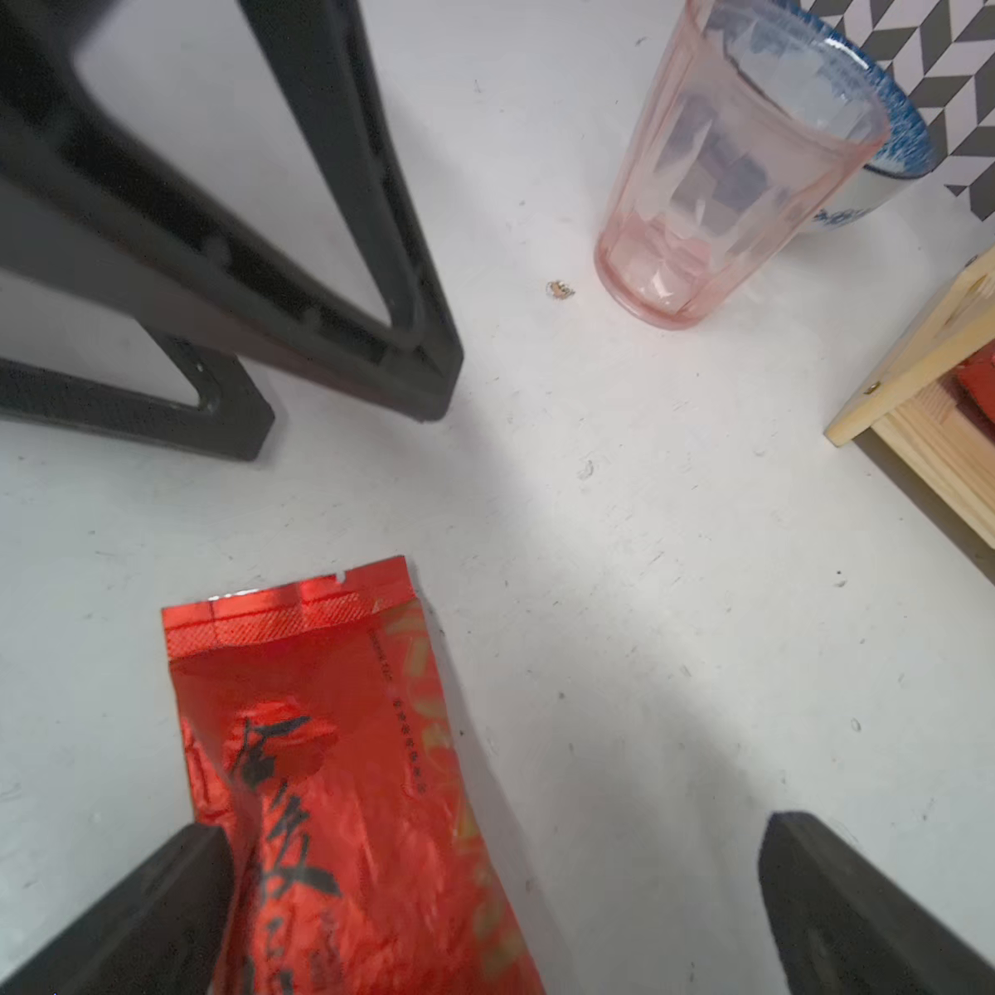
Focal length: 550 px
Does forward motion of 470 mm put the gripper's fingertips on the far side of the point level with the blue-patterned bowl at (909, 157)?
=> Yes
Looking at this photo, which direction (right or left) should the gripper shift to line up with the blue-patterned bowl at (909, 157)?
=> Right
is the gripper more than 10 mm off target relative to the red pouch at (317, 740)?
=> Yes
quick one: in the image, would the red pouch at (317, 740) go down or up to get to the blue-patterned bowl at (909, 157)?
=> Up
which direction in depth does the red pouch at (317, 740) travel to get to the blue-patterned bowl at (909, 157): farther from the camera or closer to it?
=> Farther
